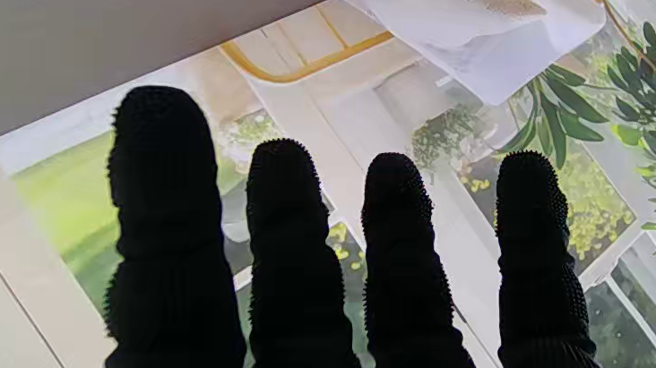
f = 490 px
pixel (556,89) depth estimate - 58.4 centimeters
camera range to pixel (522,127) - 55.7 centimeters
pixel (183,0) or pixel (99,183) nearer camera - pixel (183,0)
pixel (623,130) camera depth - 58.9 centimeters
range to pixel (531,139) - 55.5 centimeters
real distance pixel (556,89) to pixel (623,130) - 10.8 centimeters
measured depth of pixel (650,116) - 60.7 centimeters
